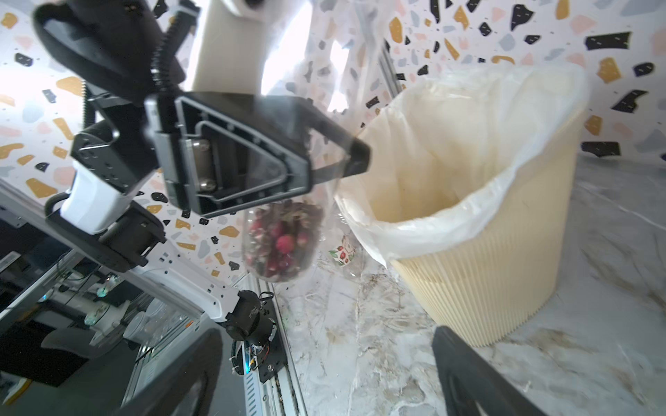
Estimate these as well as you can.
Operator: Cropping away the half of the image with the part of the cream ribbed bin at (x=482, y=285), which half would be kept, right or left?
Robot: left
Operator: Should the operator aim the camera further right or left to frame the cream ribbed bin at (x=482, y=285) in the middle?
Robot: right
